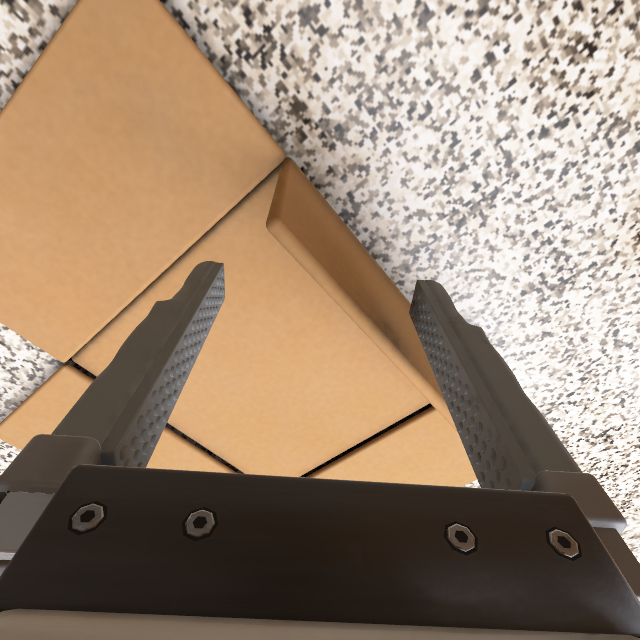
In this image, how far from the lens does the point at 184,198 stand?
222 millimetres

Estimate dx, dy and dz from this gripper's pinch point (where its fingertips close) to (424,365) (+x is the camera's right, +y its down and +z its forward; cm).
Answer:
(4.9, 3.5, 1.3)

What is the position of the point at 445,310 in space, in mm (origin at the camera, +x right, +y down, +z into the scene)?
(45, -3, 141)

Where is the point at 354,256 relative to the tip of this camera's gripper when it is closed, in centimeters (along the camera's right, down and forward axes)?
(1.8, -1.9, 3.2)

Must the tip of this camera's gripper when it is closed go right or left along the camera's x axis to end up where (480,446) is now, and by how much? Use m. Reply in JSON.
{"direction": "right", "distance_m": 0.040}

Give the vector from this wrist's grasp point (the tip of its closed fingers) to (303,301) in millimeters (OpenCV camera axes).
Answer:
(-11, 1, 99)

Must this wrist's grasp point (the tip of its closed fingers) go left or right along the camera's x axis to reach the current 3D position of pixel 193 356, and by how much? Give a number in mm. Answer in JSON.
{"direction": "left", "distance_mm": 40}

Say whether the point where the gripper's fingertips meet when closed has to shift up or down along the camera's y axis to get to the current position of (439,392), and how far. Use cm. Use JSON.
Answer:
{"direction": "down", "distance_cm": 4.6}

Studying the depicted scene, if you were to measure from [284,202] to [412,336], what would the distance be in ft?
0.32

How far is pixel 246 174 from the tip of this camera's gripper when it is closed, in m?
0.09

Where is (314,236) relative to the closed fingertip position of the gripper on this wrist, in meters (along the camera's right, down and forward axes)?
(-0.002, -0.019, -0.016)

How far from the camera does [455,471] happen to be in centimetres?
36.1

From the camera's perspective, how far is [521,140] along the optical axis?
0.728 ft

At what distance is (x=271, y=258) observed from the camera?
24.9cm

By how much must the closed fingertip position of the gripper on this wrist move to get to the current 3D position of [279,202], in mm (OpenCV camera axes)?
(-15, -29, -27)

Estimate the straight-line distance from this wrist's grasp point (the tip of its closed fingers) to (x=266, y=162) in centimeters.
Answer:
9.0

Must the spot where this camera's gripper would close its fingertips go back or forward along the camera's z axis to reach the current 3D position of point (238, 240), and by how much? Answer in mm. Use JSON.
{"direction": "forward", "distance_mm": 74}

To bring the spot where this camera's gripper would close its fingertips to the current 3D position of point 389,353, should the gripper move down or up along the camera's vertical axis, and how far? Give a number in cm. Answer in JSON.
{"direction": "down", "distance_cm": 2.7}

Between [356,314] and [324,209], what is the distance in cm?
8.8

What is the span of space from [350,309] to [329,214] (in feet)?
0.29
